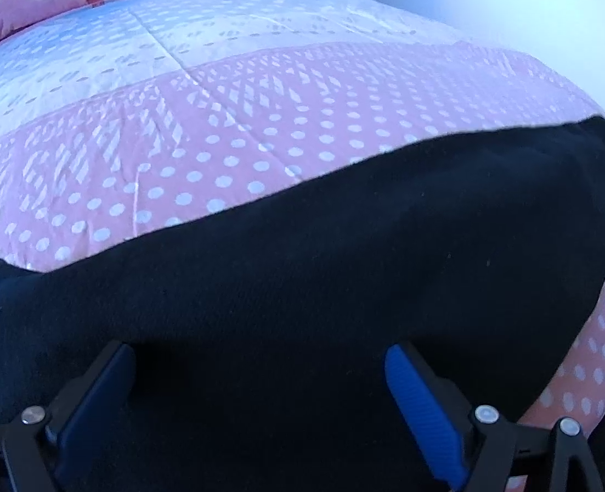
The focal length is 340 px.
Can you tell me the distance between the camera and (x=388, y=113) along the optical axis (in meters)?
0.24

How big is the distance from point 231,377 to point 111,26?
715 mm

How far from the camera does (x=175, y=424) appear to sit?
0.301ft

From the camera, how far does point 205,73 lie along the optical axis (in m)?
0.29

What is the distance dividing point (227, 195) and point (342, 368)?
0.360 feet

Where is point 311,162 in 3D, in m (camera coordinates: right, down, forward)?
(0.006, -0.050, 0.197)

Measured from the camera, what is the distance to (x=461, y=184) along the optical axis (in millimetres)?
163

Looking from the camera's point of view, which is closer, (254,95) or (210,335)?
(210,335)

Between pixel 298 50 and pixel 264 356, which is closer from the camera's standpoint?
pixel 264 356

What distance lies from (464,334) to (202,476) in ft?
0.35

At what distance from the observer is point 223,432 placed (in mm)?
92

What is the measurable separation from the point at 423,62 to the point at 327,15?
26.8cm

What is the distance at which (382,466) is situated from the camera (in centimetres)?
9.0

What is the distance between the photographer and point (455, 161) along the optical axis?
0.18m

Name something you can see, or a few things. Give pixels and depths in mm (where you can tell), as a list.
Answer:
- bed (213, 142): 207 mm
- pink pillow (10, 16)
- pants (295, 307): 117 mm

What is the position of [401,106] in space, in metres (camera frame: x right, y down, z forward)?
(0.085, -0.115, 0.255)

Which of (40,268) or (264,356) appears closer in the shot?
(264,356)

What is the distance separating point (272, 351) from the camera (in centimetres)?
10.8
